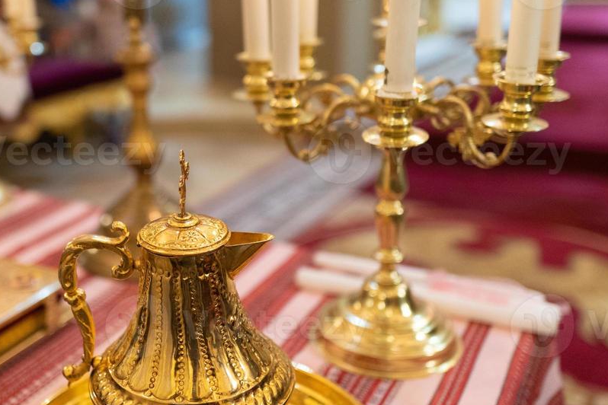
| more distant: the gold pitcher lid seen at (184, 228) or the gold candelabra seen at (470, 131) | gold candelabra |
